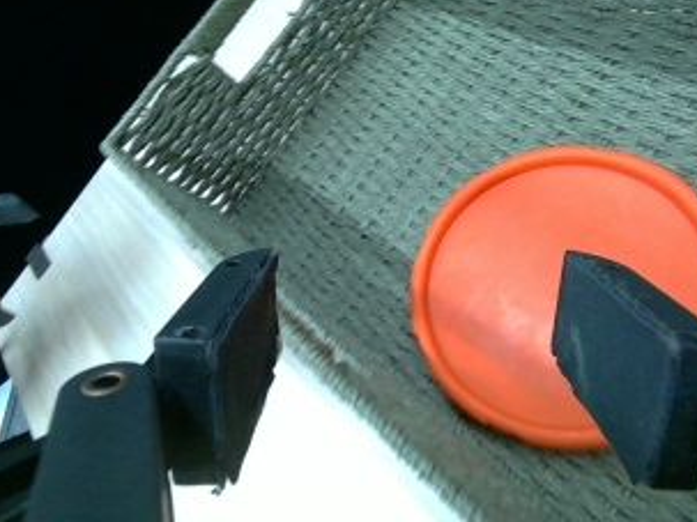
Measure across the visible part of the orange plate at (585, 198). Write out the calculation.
True size ~ 14.8 cm
Edge pixels: (447, 390), (686, 185)
Size in the image = sqrt((686 - 447)**2 + (390 - 185)**2) = 315 px
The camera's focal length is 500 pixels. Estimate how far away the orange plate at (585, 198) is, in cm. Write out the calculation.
Distance from the camera = focal length * true size / size in the image = 500 * 14.8 / 315 = 23.5 cm
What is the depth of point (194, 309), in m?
0.076
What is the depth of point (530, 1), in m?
0.335
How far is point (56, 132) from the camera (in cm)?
73.8
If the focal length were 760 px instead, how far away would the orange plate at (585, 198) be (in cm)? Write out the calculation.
Distance from the camera = focal length * true size / size in the image = 760 * 14.8 / 315 = 35.7 cm
